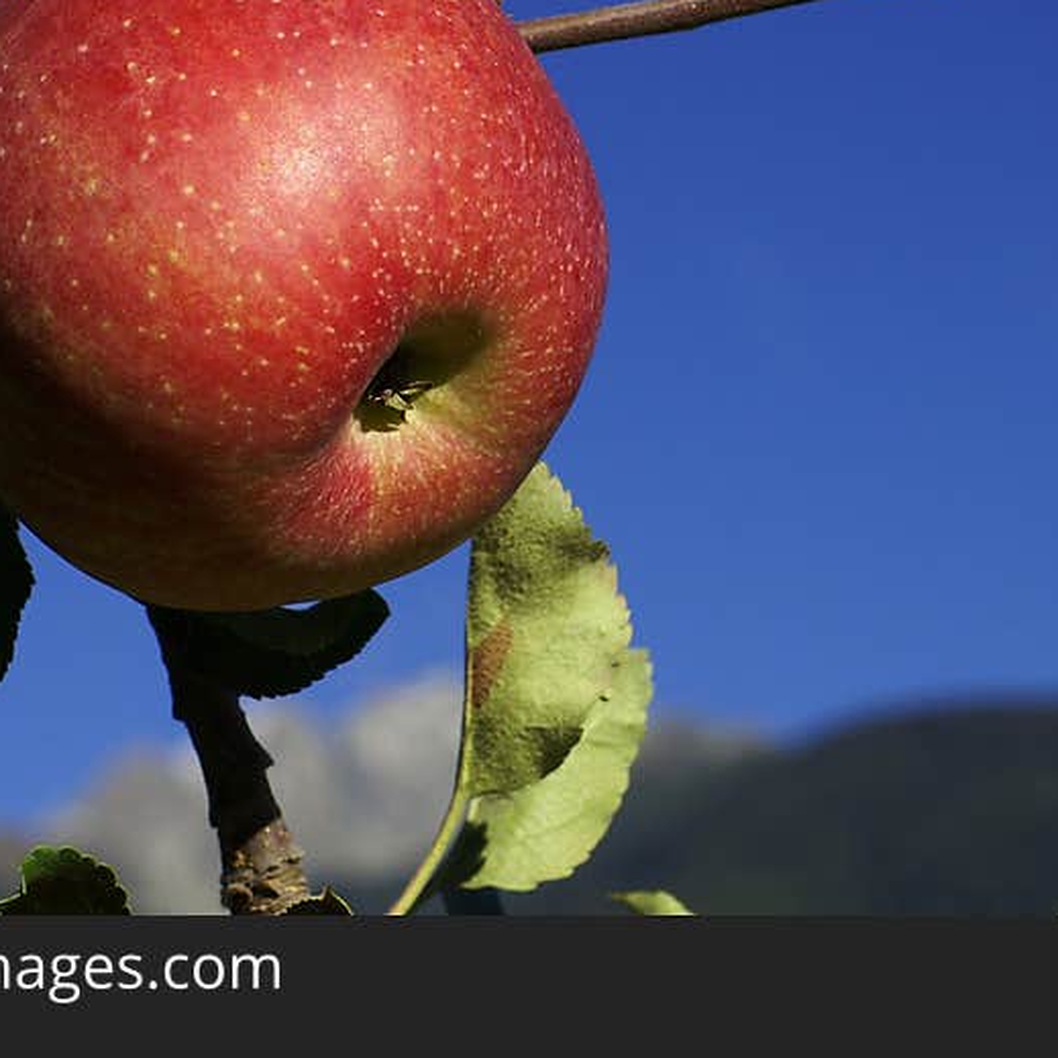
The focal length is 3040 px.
In the comparison between the green leaf near (539, 698) and the red apple, the closer to the camera is the red apple.
In the comparison between the surface at (176, 296) and the thin twig near (231, 783), the closer to the camera is the surface at (176, 296).
The surface at (225, 247) sits 31 centimetres from the camera.
Between the thin twig near (231, 783) and the red apple near (251, 249), the distance is 8 centimetres.
